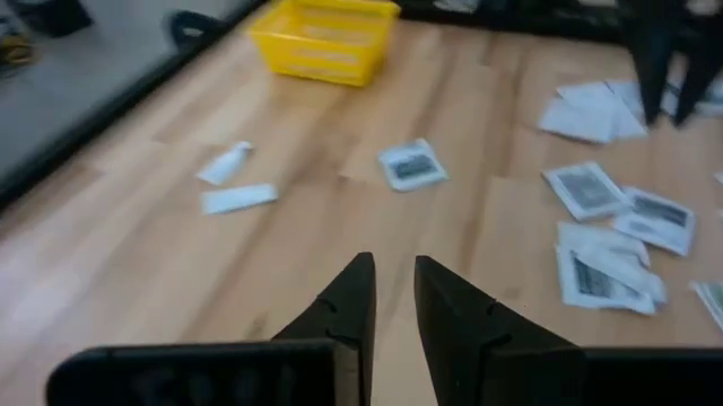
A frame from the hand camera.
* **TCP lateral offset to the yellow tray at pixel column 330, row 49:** left by 4.9 centimetres
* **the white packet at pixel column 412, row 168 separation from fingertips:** 23.7 centimetres
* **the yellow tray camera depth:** 39.4 centimetres
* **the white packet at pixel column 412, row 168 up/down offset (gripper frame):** down by 2.7 centimetres
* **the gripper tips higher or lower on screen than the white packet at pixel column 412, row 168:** lower
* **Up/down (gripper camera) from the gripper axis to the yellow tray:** up
